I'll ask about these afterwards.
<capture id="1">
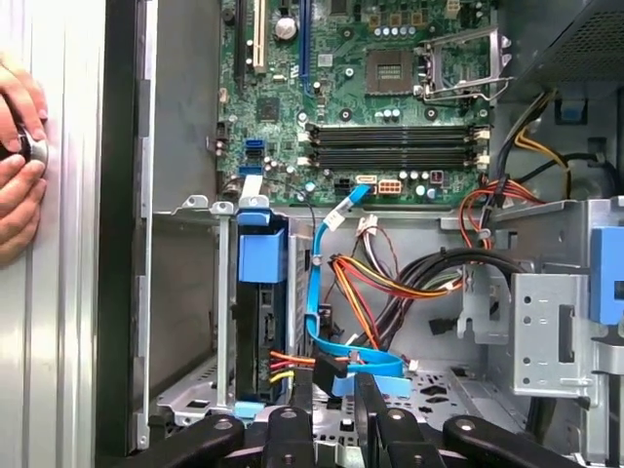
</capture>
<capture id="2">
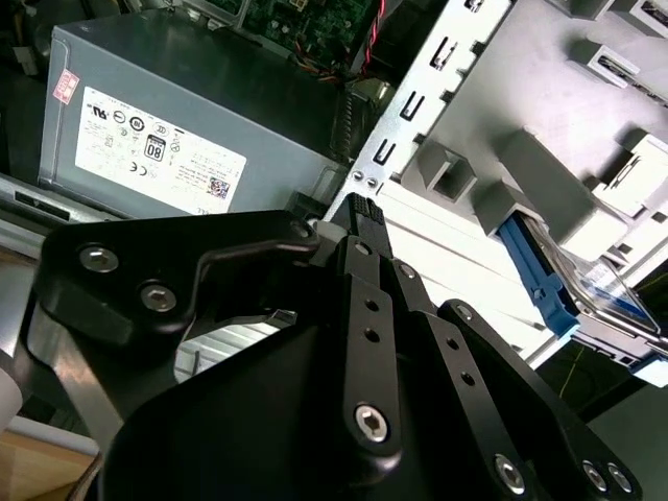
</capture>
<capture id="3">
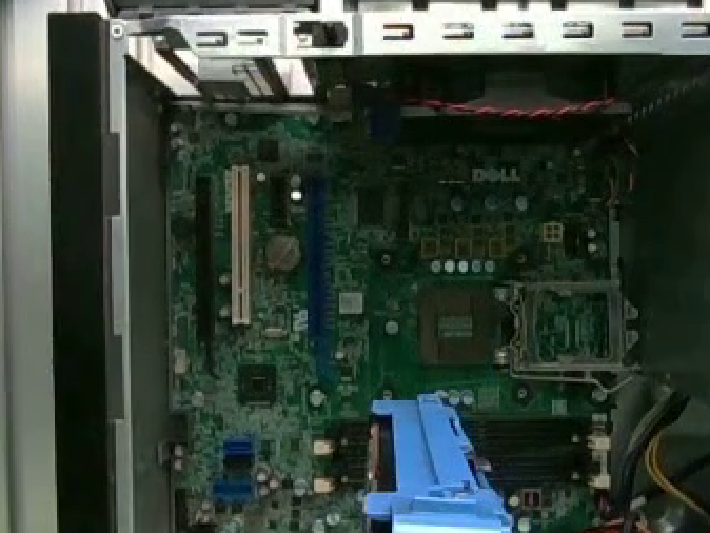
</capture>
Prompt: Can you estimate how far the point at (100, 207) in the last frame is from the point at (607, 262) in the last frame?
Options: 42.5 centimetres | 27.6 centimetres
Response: 27.6 centimetres

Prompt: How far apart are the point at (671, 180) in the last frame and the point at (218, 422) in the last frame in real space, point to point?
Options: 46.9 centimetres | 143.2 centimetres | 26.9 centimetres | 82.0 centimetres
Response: 26.9 centimetres

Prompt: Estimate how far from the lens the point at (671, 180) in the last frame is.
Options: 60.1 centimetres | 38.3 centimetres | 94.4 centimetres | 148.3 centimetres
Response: 38.3 centimetres

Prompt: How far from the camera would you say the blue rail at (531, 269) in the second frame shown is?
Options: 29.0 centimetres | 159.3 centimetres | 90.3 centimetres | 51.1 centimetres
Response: 29.0 centimetres

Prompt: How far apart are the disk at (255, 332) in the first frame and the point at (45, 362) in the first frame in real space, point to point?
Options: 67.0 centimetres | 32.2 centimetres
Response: 32.2 centimetres

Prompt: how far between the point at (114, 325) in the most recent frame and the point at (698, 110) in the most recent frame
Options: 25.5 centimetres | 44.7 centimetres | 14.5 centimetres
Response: 25.5 centimetres

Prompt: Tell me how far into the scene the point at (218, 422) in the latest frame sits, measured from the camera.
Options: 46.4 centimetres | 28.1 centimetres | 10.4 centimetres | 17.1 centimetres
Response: 46.4 centimetres

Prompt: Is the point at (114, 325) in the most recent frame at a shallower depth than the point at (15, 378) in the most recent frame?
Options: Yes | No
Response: Yes

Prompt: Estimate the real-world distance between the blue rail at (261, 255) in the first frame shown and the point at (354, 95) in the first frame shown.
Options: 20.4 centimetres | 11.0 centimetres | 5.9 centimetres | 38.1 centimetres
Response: 20.4 centimetres

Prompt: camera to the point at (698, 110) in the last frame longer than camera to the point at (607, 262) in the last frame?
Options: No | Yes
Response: No

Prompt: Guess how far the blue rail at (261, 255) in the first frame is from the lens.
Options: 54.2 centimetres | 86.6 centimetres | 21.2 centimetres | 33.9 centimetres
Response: 21.2 centimetres

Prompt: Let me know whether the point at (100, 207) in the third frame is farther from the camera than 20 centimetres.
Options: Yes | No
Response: Yes

